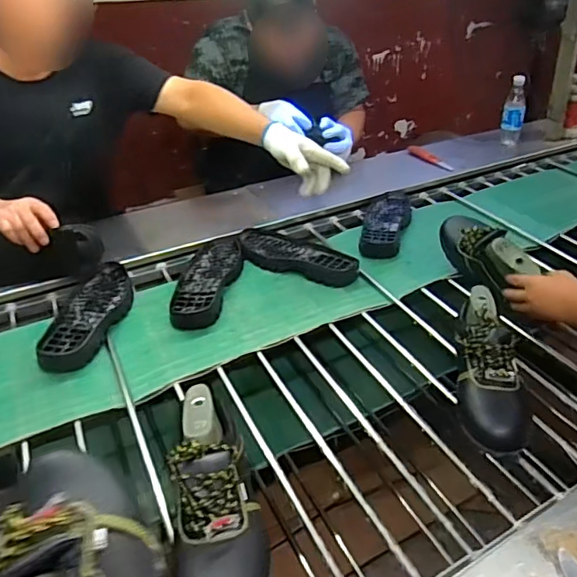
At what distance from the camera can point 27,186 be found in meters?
1.255

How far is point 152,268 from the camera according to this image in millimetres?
1143

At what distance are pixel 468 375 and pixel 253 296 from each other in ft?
1.434

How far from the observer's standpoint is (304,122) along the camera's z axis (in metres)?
1.412

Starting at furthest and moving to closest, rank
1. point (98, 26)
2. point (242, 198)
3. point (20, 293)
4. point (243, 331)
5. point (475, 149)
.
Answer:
1. point (98, 26)
2. point (475, 149)
3. point (242, 198)
4. point (20, 293)
5. point (243, 331)

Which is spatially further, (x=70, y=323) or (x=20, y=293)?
(x=20, y=293)

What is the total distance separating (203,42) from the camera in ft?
4.711

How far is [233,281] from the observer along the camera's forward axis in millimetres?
1078

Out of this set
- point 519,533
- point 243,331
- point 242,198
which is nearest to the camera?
point 519,533

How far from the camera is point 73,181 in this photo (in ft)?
4.285

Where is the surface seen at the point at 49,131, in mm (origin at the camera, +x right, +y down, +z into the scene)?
(-532, -357, 1231)

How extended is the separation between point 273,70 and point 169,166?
1292 mm

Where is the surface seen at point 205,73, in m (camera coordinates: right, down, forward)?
(-0.228, -0.601, 1.472)

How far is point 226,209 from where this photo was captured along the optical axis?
1.415 m

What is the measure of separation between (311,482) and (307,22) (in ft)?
3.559

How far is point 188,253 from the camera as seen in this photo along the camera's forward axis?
3.839 ft

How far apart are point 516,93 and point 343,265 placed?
0.900 m

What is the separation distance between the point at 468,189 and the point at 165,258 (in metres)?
0.817

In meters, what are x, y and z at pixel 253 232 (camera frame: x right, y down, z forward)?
(-0.076, -0.132, 1.218)

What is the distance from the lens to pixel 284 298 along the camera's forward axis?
1032 mm

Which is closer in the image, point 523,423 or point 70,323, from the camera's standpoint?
point 523,423

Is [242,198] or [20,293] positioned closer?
[20,293]

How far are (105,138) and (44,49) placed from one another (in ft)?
0.732
